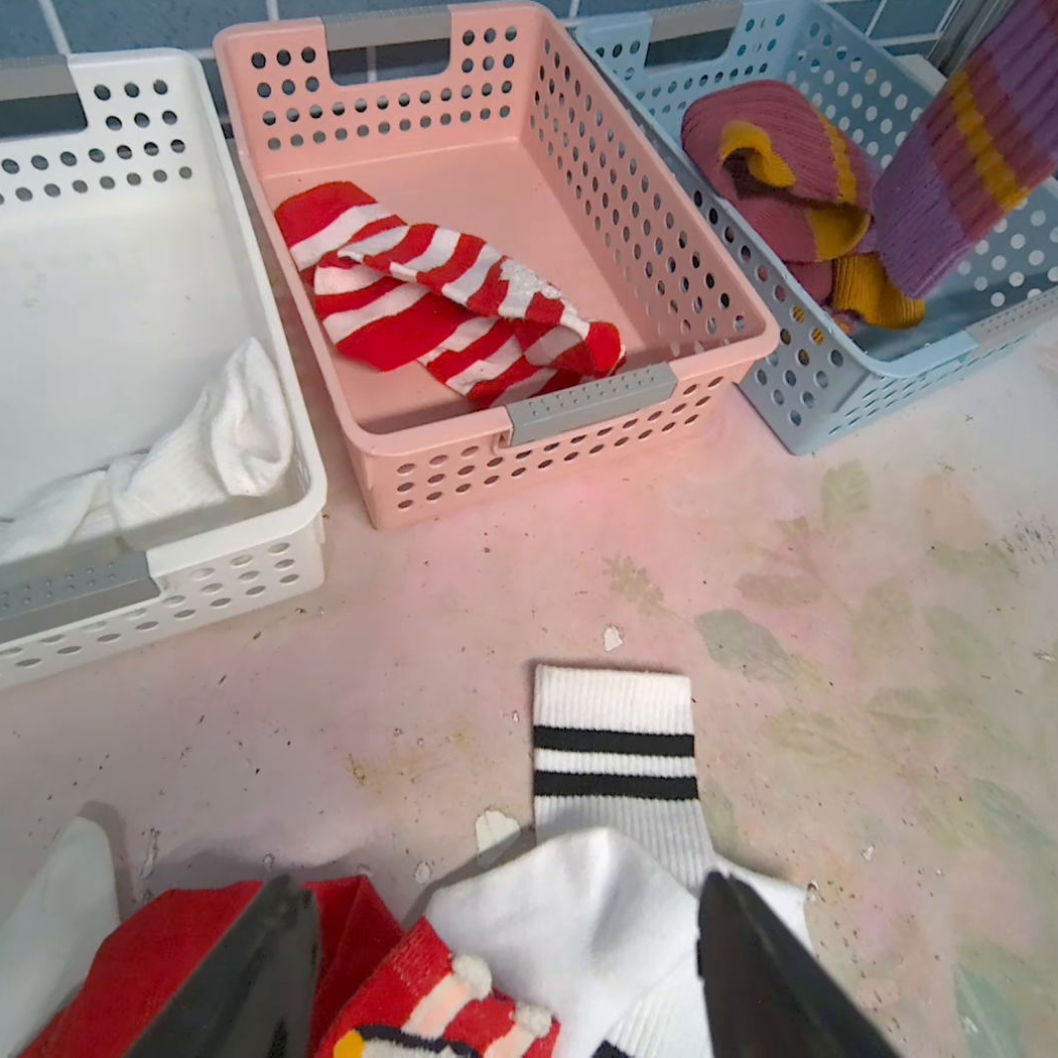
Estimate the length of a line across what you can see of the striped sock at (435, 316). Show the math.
True size ≈ 7.4 cm
Edges: (416, 362), (470, 235)
Size in the image = √((470 − 416)² + (362 − 235)²) = 138 px
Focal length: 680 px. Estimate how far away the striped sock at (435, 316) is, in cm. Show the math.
Depth = focal length × true size ÷ size in the image = 680 × 7.4 ÷ 138 = 36.5 cm
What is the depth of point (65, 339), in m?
0.368
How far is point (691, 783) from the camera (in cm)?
29.1
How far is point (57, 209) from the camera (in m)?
0.403
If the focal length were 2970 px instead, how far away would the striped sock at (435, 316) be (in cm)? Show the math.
Depth = focal length × true size ÷ size in the image = 2970 × 7.4 ÷ 138 = 159.3 cm
